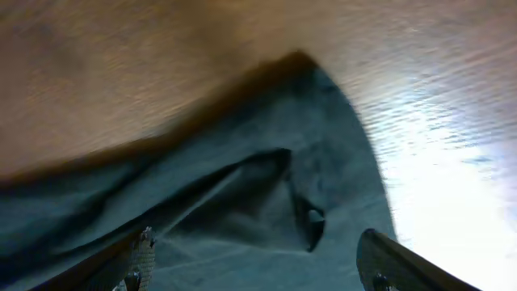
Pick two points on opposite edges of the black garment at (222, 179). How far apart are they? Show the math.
True span ≈ 22.7 cm
Edge pixels: (40, 181), (381, 179)
Span in the image = √((381 - 40)² + (181 - 179)²) = 341 px
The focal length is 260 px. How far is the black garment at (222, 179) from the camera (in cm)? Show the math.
Distance from the camera = focal length · true span / span in the image = 260 · 22.7 / 341 = 17.3 cm
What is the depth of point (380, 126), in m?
0.15
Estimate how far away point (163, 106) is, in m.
0.15
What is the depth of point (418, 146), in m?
0.15
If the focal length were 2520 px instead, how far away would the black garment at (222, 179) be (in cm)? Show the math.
Distance from the camera = focal length · true span / span in the image = 2520 · 22.7 / 341 = 167.8 cm
